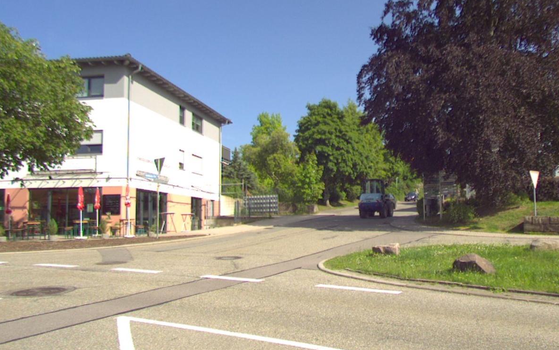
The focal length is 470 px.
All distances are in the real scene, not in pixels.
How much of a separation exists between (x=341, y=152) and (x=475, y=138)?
31.2 m

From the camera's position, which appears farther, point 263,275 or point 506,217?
point 506,217

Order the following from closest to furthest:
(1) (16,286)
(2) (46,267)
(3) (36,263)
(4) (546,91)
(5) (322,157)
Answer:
(1) (16,286), (2) (46,267), (3) (36,263), (4) (546,91), (5) (322,157)

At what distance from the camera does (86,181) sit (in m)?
25.8

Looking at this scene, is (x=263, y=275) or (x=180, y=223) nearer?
(x=263, y=275)

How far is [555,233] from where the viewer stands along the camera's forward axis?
61.6 ft

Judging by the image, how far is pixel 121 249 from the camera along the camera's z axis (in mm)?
19162

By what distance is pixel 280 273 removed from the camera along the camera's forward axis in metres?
11.5

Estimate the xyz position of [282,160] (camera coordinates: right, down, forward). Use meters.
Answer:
(0.35, -1.29, 43.84)

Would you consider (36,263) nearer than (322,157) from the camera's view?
Yes

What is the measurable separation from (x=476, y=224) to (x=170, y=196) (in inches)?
715

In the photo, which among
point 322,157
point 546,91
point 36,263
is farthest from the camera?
point 322,157

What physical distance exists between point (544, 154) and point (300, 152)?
29225mm

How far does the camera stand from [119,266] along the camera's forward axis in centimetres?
1360

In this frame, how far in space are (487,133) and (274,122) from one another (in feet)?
174

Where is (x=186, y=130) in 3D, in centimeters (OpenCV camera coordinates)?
(-610, -288, 3261)

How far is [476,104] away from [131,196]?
17841 millimetres

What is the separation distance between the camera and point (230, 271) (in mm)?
12133

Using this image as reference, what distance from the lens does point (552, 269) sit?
9426mm

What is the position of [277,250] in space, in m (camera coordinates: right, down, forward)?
(-0.02, 2.62, 16.85)

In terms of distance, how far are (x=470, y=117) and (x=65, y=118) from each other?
17087 mm

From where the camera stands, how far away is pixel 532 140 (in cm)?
1964

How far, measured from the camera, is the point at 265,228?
28.4 metres
